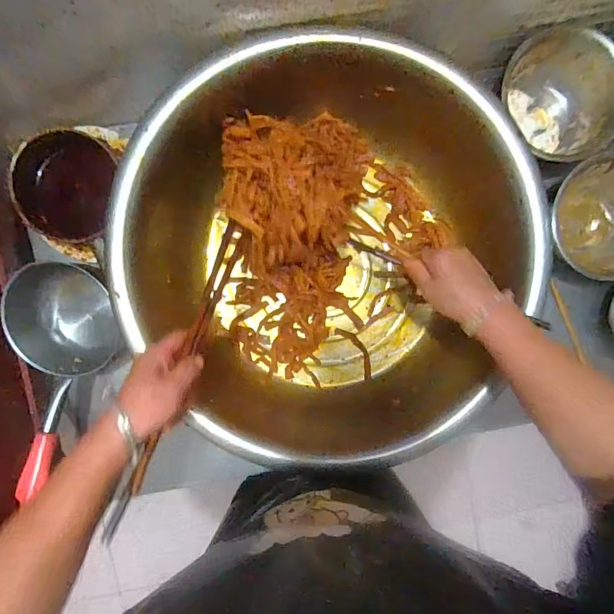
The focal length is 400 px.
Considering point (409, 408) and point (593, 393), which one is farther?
point (409, 408)

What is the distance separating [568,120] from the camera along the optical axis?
0.663m

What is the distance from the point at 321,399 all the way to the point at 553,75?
0.634 metres

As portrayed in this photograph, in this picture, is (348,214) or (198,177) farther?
(348,214)

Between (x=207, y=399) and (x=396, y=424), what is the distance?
31.6cm

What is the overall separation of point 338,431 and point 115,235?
0.450 metres

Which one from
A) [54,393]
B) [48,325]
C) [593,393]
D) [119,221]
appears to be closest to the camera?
[593,393]

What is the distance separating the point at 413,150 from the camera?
0.634 m

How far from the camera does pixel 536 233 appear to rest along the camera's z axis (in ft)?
1.698

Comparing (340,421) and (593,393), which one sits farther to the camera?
(340,421)

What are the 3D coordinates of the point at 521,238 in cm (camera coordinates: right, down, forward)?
(28.6, -8.9, 53.3)

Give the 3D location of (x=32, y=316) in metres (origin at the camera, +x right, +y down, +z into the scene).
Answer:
(-0.417, 0.017, 0.620)

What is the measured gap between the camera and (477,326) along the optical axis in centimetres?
42.1

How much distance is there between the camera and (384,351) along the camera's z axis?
2.215ft

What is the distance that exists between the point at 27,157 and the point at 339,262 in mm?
471

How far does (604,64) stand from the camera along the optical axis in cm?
63.2

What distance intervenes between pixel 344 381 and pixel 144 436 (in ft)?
1.235

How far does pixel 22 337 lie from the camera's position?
60.2cm

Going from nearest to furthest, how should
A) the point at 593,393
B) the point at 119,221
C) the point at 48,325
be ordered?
the point at 593,393 → the point at 119,221 → the point at 48,325

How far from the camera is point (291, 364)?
665mm

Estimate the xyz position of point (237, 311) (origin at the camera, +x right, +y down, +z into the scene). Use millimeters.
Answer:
(-114, 10, 668)

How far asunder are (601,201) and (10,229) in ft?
3.048

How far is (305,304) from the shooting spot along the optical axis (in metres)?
0.650
